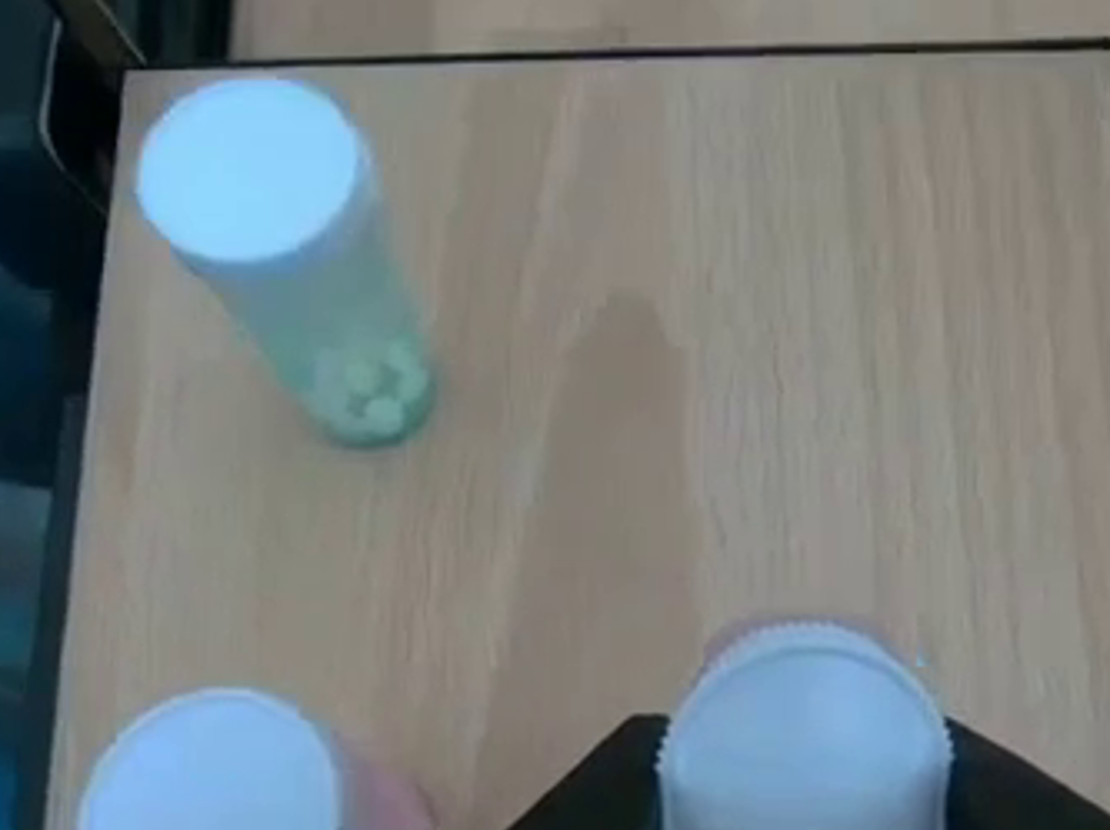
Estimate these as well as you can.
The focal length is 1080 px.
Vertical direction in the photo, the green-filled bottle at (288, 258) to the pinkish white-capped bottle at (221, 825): down.
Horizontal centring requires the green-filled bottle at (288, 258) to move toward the right.
